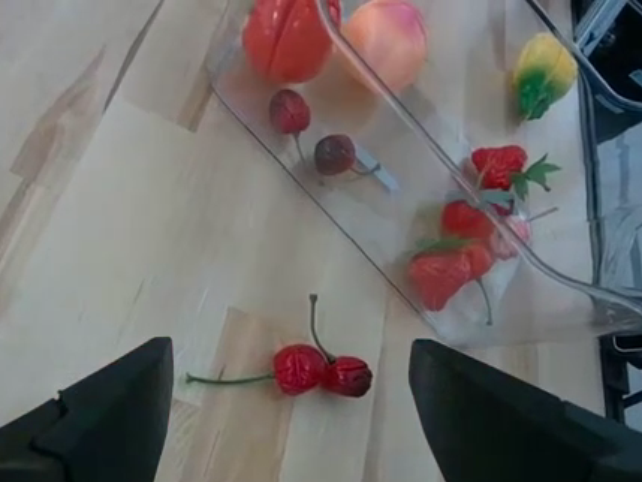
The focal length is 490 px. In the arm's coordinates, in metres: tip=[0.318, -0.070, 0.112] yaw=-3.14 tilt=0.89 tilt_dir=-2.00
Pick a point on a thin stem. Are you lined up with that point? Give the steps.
Thin stem: pixel (267, 376)
Going straight down, the gripper lands at: (153, 419)
Error right in the picture: about 0.052 m
Error up in the picture: about 0.022 m
Picture right, in the arm's axes = (cos(yaw), sin(yaw)) = (cos(-3.14), sin(-3.14)) = (-1.000, -0.002)
Picture up, in the arm's axes = (-sin(yaw), cos(yaw)) = (0.002, -1.000)
Move = error right * picture right + error up * picture up = 0.052 * (-1.000, -0.002) + 0.022 * (0.002, -1.000) = (-0.052, -0.022) m
New position = tip + move = (0.318, -0.070) + (-0.052, -0.022) = (0.266, -0.092) m
Length of the move = sqrt((-0.052)^2 + (-0.022)^2) = 0.056 m
Lined up (within 0.02 m)? 0.056 >= 0.02, so no
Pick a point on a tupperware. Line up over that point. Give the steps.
Tupperware: pixel (602, 274)
Going straight down, the gripper lands at: (153, 419)
Error right in the picture: about 0.341 m
Error up in the picture: about 0.127 m
Picture right, in the arm's axes = (cos(yaw), sin(yaw)) = (cos(-3.14), sin(-3.14)) = (-1.000, -0.002)
Picture up, in the arm's axes = (-sin(yaw), cos(yaw)) = (0.002, -1.000)
Move = error right * picture right + error up * picture up = 0.341 * (-1.000, -0.002) + 0.127 * (0.002, -1.000) = (-0.341, -0.128) m
New position = tip + move = (0.318, -0.070) + (-0.341, -0.128) = (-0.023, -0.198) m
Length of the move = sqrt((-0.341)^2 + (-0.128)^2) = 0.364 m
Lined up to begin with (within 0.02 m)? 0.364 >= 0.02, so no
